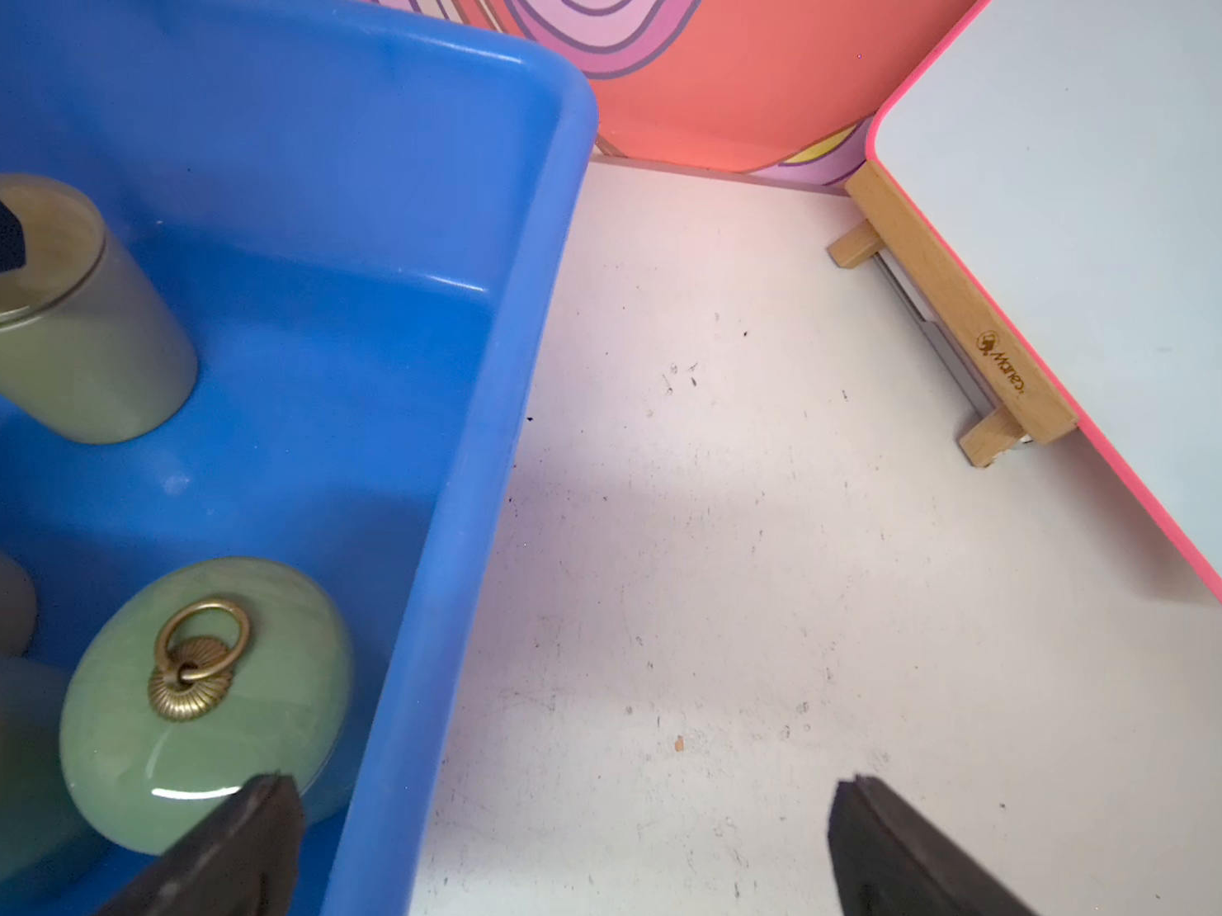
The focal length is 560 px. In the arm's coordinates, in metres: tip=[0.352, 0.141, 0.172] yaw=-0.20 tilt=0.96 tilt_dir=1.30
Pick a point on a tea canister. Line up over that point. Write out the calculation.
Tea canister: pixel (214, 678)
Where the gripper would land: (540, 812)
Offset right in the image: about -0.099 m
Offset up in the image: about 0.030 m
Image right, in the arm's axes = (cos(yaw), sin(yaw)) = (cos(-0.20), sin(-0.20)) = (0.980, -0.199)
Image up, in the arm's axes = (-sin(yaw), cos(yaw)) = (0.199, 0.980)
Move = offset right * image right + offset up * image up = -0.099 * (0.980, -0.199) + 0.030 * (0.199, 0.980) = (-0.091, 0.049) m
Target = tip + move = (0.352, 0.141) + (-0.091, 0.049) = (0.261, 0.190) m
Length of the move = sqrt((-0.091)^2 + 0.049^2) = 0.103 m
Lined up before the move (within 0.02 m)? 0.103 >= 0.02, so no
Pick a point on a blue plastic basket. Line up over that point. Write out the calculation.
Blue plastic basket: pixel (330, 159)
Where the gripper would land: (540, 812)
Offset right in the image: about -0.130 m
Offset up in the image: about 0.294 m
Image right, in the arm's axes = (cos(yaw), sin(yaw)) = (cos(-0.20), sin(-0.20)) = (0.980, -0.199)
Image up, in the arm's axes = (-sin(yaw), cos(yaw)) = (0.199, 0.980)
Move = offset right * image right + offset up * image up = -0.130 * (0.980, -0.199) + 0.294 * (0.199, 0.980) = (-0.069, 0.314) m
Target = tip + move = (0.352, 0.141) + (-0.069, 0.314) = (0.283, 0.455) m
Length of the move = sqrt((-0.069)^2 + 0.314^2) = 0.321 m
Lined up before the move (within 0.02 m)? 0.321 >= 0.02, so no
